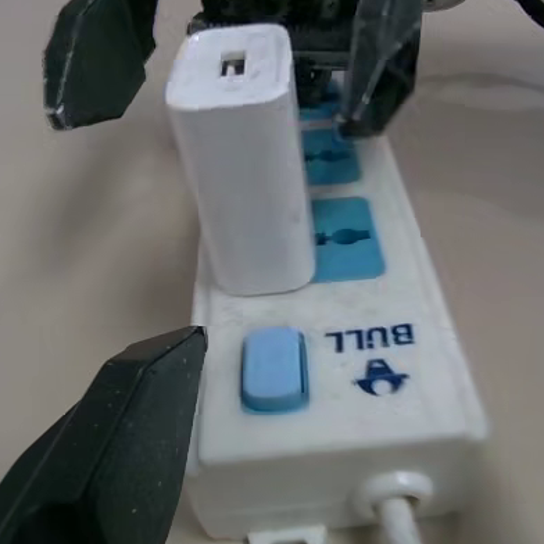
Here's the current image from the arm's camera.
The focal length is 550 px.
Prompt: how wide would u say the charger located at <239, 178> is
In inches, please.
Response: About 0.9 in across.

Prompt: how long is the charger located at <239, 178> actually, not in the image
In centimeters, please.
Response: I'd say 5.8 cm.

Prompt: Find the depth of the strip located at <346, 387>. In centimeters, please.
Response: About 11.0 cm.

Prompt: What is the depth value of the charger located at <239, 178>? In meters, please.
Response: About 0.106 m from the camera.

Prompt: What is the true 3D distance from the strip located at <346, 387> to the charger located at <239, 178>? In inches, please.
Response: Around 1.8 in, point to point.

